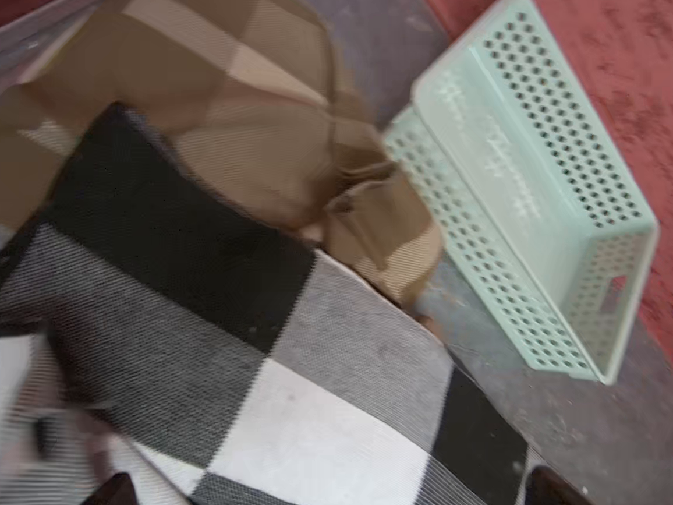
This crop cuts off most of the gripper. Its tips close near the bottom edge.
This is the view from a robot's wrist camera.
how far in front of the tool tip is the tan checked cloth at pixel (202, 46), along the approach
Options: 104 mm | 306 mm | 61 mm | 179 mm
306 mm
Where does the tan checked cloth at pixel (202, 46) sit laterally compared with the fingertips?
Options: 108 mm to the right | 108 mm to the left
108 mm to the left
Homework: given the wrist camera view, must the robot's hand move up or down to point directly at the tan checked cloth at pixel (202, 46)?
Options: up | down
up
